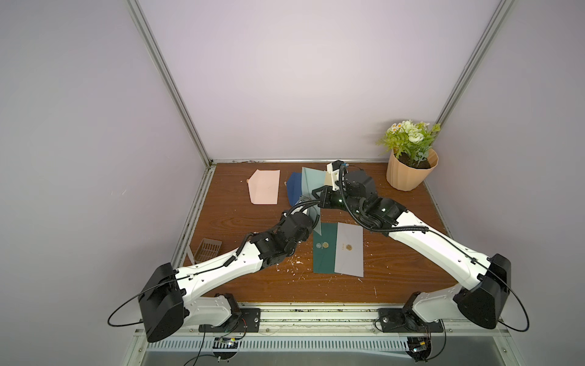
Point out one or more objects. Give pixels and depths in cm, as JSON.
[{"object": "pink envelope", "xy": [264, 185], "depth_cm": 112.9}, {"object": "green plant white flowers", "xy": [411, 139], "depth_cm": 89.9}, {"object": "ribbed terracotta plant pot", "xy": [402, 177], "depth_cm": 100.9}]
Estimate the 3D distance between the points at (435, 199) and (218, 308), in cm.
108.5
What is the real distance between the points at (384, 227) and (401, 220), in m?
0.040
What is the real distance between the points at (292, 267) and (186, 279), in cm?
49.4
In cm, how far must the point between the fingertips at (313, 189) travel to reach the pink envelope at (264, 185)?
45.7
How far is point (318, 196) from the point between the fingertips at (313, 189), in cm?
4.3
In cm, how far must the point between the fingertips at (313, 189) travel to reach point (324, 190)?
10.2
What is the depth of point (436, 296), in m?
0.568
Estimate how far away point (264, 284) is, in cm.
83.5
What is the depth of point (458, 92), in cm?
92.2
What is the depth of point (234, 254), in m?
0.509
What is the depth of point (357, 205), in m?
0.579
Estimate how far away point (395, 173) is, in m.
1.031
